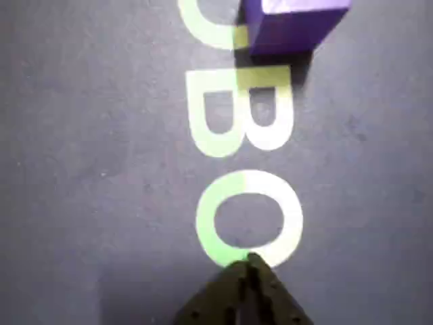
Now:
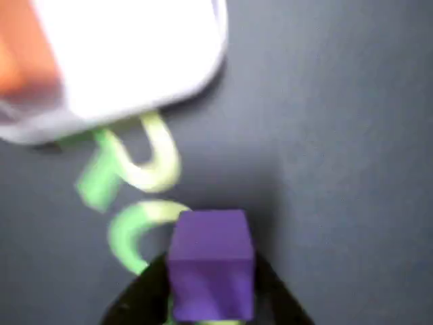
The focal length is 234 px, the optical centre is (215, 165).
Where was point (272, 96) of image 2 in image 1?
out of view
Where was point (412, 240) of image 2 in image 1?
out of view
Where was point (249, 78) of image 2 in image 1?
out of view
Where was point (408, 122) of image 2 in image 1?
out of view
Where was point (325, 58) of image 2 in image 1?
out of view
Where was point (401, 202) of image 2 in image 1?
out of view
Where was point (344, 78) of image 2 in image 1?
out of view
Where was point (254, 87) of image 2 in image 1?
out of view
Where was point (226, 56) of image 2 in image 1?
out of view
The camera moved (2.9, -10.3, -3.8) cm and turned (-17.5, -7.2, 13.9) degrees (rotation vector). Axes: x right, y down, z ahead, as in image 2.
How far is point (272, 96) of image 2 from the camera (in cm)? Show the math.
Same point in image 1: out of view, so can't triangulate
Depth ≈ 9.8 cm
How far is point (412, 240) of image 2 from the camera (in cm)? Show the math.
Same point in image 1: out of view, so can't triangulate
Depth ≈ 12.0 cm
